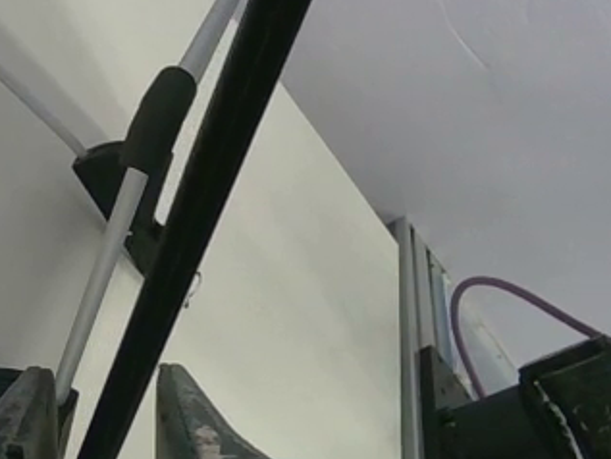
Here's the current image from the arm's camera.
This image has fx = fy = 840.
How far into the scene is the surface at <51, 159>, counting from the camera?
35.5 cm from the camera.
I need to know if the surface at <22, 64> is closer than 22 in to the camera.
Yep.
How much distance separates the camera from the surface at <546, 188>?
Around 85.2 cm.
